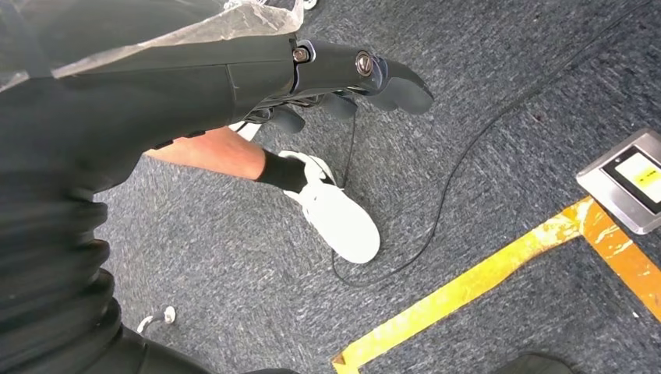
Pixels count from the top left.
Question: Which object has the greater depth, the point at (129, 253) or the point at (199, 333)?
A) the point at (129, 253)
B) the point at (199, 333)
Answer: A) the point at (129, 253)

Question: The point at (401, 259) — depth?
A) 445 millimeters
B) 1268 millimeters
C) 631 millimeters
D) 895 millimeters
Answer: C) 631 millimeters

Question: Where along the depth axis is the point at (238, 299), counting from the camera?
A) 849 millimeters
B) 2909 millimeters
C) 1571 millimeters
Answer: A) 849 millimeters

